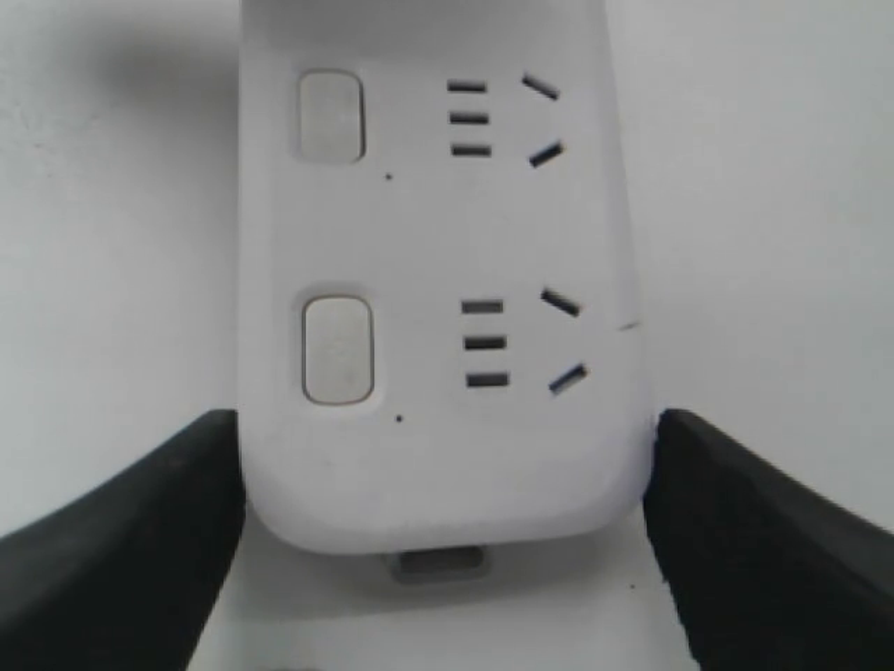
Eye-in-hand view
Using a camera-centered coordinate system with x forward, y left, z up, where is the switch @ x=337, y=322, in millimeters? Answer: [112, 17, -3]
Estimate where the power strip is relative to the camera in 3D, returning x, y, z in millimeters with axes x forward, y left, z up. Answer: [111, 0, -13]
